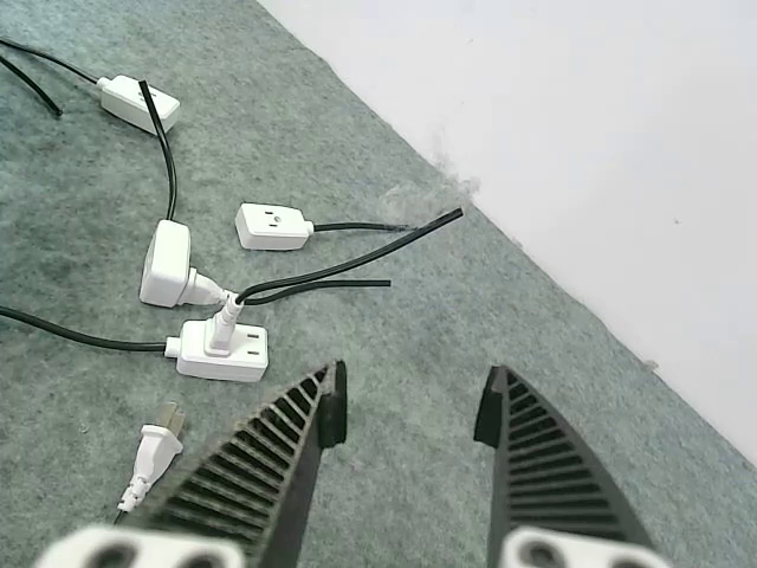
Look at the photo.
Is there more horizontal room between the white rectangular plastic outlet block located at (167, 260) and the left edge of the photo than between it and the right edge?
No
A person stands in front of the camera, facing it. Which of their hands, left or right, is farther from the white two-prong plug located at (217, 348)?
Left
Suppose a haze effect is added that grows stronger toward the top of the picture; which of the white rectangular plastic outlet block located at (167, 260) or the white two-prong plug looks hazier?
The white rectangular plastic outlet block
A scan reads the image's pixels row by row starting from the bottom. Which does it reach first, the white two-prong plug or the white rectangular plastic outlet block located at (167, 260)?
The white two-prong plug
